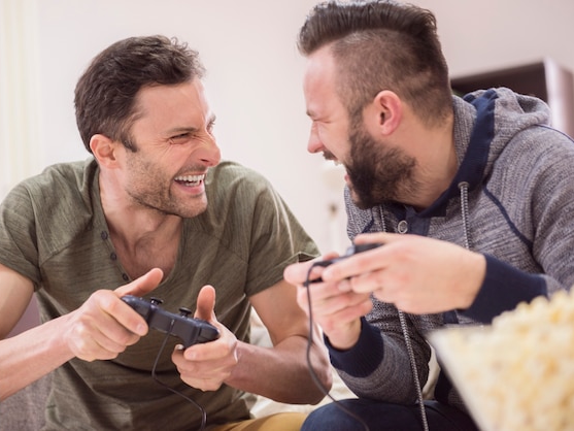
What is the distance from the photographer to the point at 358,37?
4.71 ft

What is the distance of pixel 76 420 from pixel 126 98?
2.26ft

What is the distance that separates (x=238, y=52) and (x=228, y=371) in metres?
2.36

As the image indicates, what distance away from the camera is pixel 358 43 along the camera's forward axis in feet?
4.69

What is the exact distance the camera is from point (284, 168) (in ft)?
11.6

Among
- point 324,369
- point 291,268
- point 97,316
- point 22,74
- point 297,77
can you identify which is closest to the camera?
point 291,268

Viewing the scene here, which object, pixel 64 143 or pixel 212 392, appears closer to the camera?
pixel 212 392

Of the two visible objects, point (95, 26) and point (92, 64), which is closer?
point (92, 64)

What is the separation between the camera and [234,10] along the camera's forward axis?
3524 millimetres

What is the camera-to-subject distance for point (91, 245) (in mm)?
1719

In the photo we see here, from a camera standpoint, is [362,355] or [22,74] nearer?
[362,355]

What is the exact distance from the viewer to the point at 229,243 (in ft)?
5.69

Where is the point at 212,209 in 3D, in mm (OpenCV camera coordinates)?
(-159, -12, 1764)

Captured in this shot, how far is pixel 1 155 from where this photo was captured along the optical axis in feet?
9.71

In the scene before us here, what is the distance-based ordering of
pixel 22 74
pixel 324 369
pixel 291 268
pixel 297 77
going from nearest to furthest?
1. pixel 291 268
2. pixel 324 369
3. pixel 22 74
4. pixel 297 77

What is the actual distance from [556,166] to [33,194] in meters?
1.07

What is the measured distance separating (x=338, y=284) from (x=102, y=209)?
863 millimetres

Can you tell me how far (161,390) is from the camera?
1714 millimetres

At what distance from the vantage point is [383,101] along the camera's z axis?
4.53 feet

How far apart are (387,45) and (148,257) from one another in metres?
0.69

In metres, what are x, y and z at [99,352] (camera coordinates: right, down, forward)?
(-0.30, 0.22, 1.33)

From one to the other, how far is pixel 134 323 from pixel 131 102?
2.09ft

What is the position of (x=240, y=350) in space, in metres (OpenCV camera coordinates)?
(-0.09, 0.26, 1.57)
